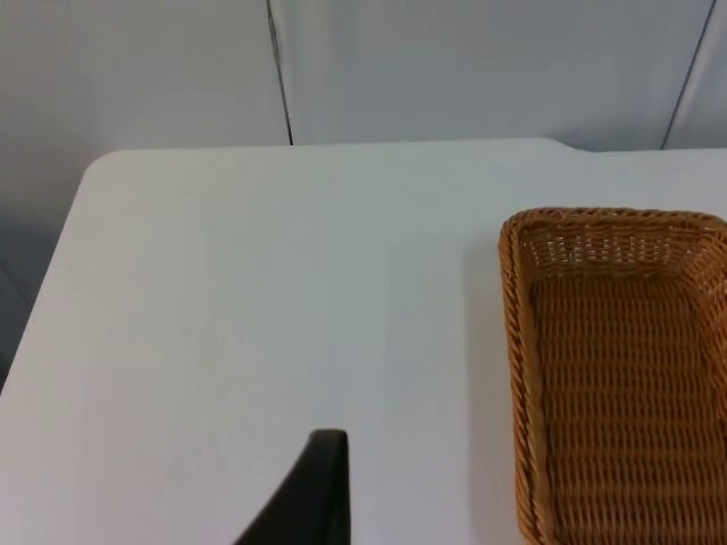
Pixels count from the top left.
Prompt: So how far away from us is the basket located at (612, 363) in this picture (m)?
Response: I'd estimate 0.536 m.

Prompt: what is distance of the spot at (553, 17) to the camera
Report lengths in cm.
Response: Roughly 62.7 cm.

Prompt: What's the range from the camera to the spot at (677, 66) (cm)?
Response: I'd estimate 67.0 cm.

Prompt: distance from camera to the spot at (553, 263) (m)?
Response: Its depth is about 0.589 m.

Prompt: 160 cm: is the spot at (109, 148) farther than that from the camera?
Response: No.

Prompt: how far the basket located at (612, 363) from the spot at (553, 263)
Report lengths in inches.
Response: The distance is about 3.9 in.

